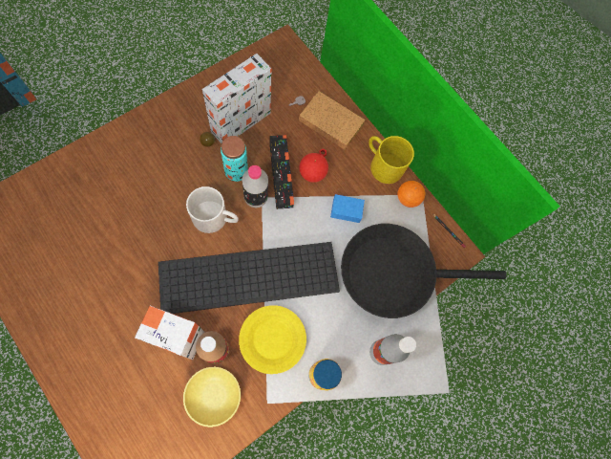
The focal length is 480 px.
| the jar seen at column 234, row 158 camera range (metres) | 1.15 |
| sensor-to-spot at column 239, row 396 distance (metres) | 1.08 |
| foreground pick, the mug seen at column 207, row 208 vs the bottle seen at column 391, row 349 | bottle |
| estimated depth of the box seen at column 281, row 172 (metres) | 1.25 |
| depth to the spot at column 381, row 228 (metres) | 1.23 |
